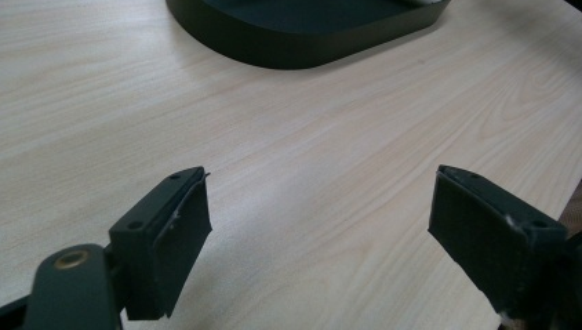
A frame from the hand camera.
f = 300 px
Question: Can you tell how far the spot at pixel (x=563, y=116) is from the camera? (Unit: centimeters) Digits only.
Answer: 27.2

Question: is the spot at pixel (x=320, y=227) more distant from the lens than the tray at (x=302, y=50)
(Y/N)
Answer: N

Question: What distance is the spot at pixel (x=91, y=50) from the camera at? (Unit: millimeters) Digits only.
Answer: 171

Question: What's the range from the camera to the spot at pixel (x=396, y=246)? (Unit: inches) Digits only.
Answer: 6.2

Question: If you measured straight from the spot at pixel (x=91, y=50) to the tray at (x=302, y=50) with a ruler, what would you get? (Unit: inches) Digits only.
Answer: 4.9

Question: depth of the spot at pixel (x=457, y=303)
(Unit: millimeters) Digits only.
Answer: 149

